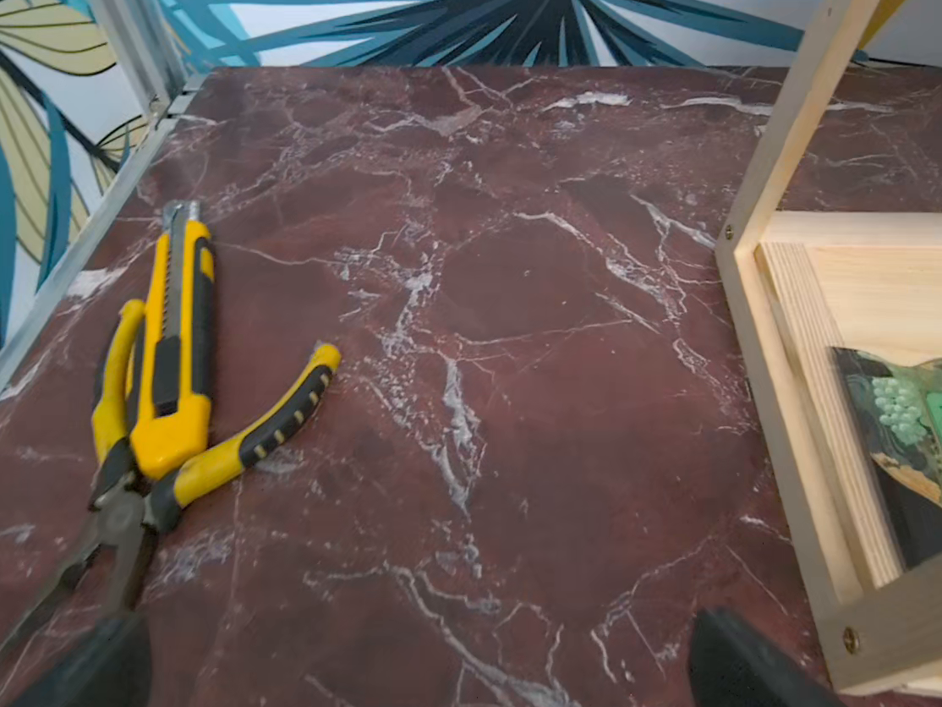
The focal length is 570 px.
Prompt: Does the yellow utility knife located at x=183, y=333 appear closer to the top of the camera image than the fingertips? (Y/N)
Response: Y

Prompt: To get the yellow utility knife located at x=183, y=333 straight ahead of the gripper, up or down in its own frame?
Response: down

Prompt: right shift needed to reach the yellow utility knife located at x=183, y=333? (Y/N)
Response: N

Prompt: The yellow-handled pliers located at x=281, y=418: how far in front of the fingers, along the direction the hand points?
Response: approximately 13.1 cm

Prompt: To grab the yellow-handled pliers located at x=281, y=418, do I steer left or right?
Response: left

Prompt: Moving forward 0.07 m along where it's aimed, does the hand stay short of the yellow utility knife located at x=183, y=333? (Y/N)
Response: Y

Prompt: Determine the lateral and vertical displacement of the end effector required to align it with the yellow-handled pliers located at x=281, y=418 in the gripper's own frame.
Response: left: 5.7 cm, down: 5.6 cm

